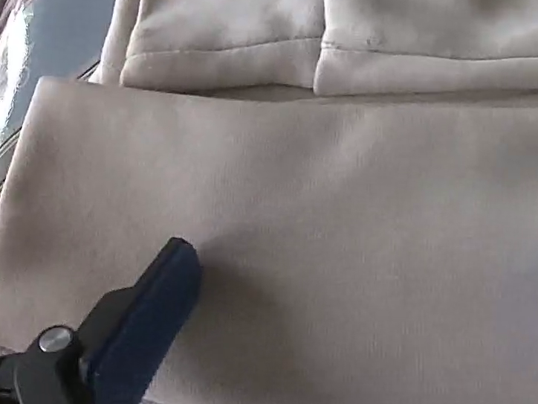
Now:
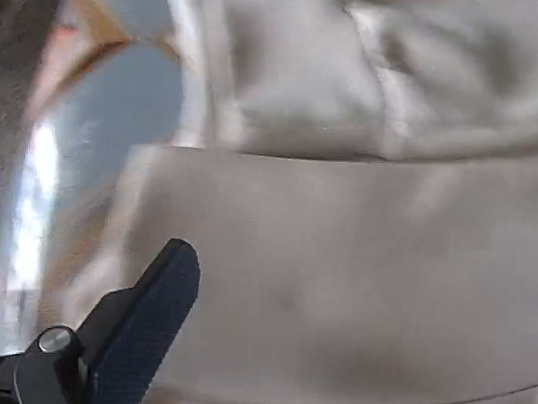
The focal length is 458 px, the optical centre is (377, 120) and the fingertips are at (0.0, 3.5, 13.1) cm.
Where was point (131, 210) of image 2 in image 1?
[18, 154]
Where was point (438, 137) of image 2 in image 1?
[382, 67]
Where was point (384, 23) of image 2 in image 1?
out of view
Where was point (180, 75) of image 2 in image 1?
out of view
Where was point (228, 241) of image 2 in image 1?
[109, 197]
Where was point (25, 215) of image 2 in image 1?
out of view
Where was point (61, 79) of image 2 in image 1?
[18, 1]
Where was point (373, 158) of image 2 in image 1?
[293, 93]
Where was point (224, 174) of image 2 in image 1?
[113, 114]
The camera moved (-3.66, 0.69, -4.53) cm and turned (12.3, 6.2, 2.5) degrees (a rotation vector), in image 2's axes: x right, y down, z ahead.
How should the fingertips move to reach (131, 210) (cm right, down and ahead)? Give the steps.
Match in image 1: (18, 154)
Lens distortion: too large to triangulate
Depth by eye: about 14.3 cm
Right of the camera: about -8.7 cm
Down from the camera: about 3.2 cm
From the fingertips = (right, down, depth) - fingertips = (-8.7, 3.2, 14.3) - (0.0, 3.5, 13.1) = (-8.7, -0.3, 1.2) cm
Would the fingertips close on that exact spot? no
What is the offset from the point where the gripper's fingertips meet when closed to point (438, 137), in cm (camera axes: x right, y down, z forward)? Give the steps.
Match in image 1: (382, 67)
Lens distortion: small
Without the rotation = (382, 67) rotated by (-12.3, -6.2, -2.5) degrees = (332, 167)
Shift in x = 332 - 438 = -106 px
Pixels from centre = 332 - 377 = -45 px
Depth = (focal length * move right - pixels from centre * move ahead) / shift = (458 * (-3.66) - (-45) * (-4.53)) / (-106) = (-1676.28 - 203.85) / (-106) = -1880.13 / (-106) = 17.7 cm
Right of the camera = (x - centre x) * depth / focal length = (438 - 377) * 17.7 / 458 = 2.4 cm
Down from the camera = (y - centre y) * depth / focal length = (137 - 120) * 17.7 / 458 = 0.7 cm
From the fingertips = (right, down, depth) - fingertips = (2.4, 0.7, 17.7) - (0.0, 3.5, 13.1) = (2.4, -2.8, 4.6) cm
Would the fingertips close on that exact spot? no
